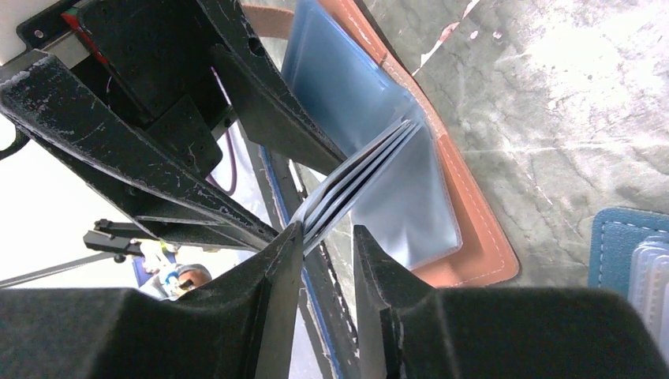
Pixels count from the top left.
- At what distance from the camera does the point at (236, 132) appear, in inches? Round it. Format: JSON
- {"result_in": 18}
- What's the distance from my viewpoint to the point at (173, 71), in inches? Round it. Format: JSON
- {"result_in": 6}
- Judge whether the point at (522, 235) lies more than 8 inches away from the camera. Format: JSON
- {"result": false}
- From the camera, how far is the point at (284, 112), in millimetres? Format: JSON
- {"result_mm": 161}
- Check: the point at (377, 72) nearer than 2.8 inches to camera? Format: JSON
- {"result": false}
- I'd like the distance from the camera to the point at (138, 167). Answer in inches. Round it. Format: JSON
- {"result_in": 5}
